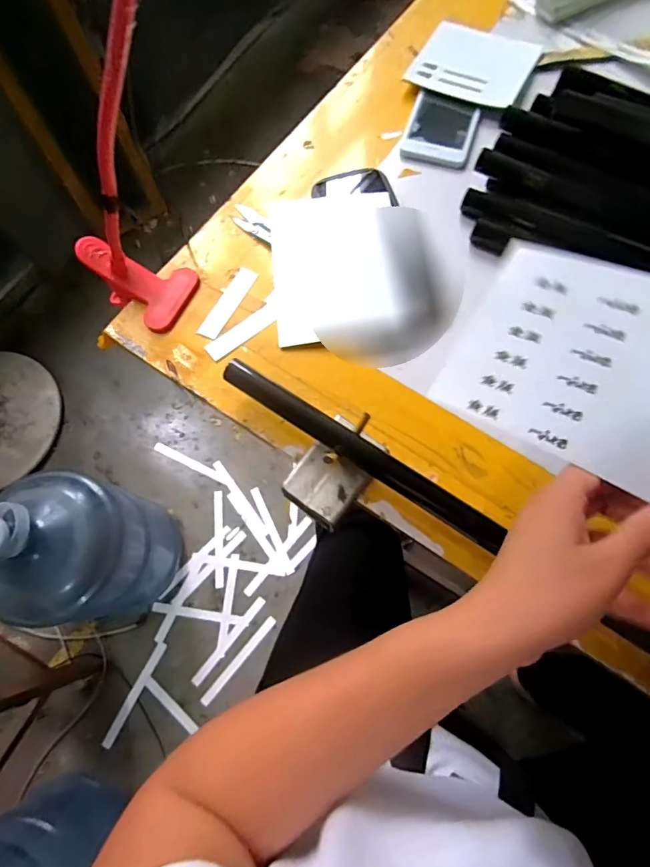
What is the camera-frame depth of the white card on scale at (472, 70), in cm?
53.2
